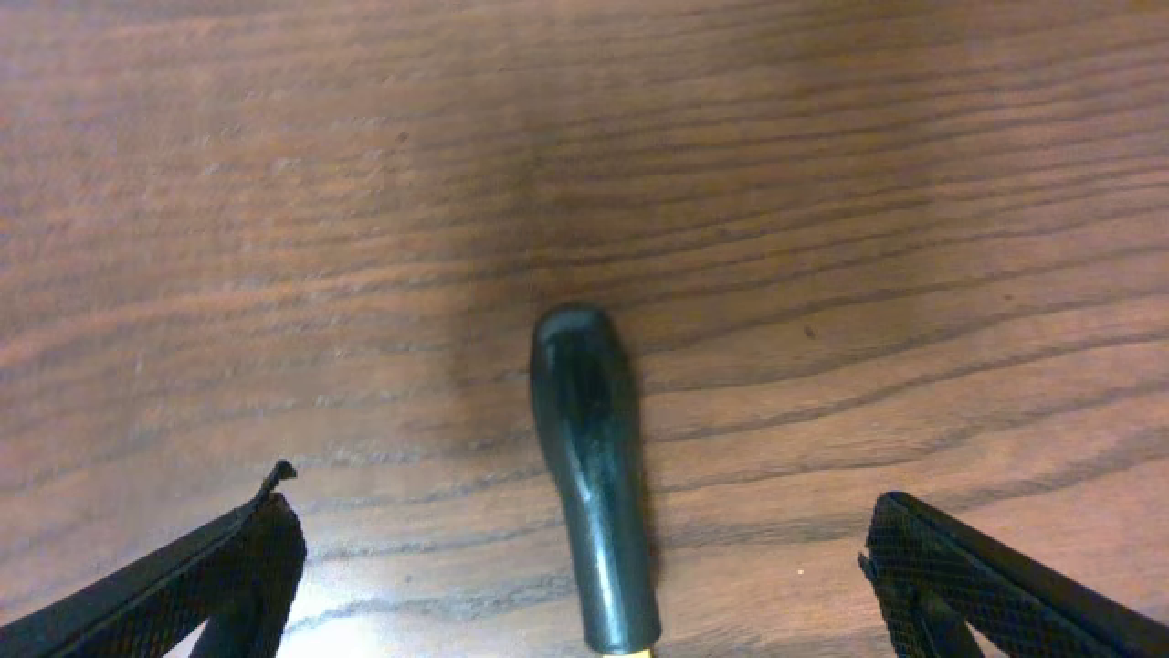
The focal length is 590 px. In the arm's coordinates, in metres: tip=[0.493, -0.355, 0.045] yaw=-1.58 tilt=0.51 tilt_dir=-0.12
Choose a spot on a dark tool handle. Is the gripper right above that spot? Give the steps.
Dark tool handle: at (581, 377)
Spot straight below the gripper: (569, 499)
Offset right in the picture ≈ 0.002 m
Offset up in the picture ≈ 0.026 m
Picture right, in the arm's axes = (cos(yaw), sin(yaw)) = (cos(-1.58), sin(-1.58)) = (-0.009, -1.000)
Picture up, in the arm's axes = (-sin(yaw), cos(yaw)) = (1.000, -0.009)
Move = offset right × picture right + offset up × picture up = 0.002 × (-0.009, -1.000) + 0.026 × (1.000, -0.009) = (0.026, -0.002) m
Target = tip + move = (0.493, -0.355) + (0.026, -0.002) = (0.519, -0.357) m
Distance to move = √(0.026² + (-0.002)²) = 0.026 m
Lined up (within 0.02 m)? 0.026 ≥ 0.02, so no
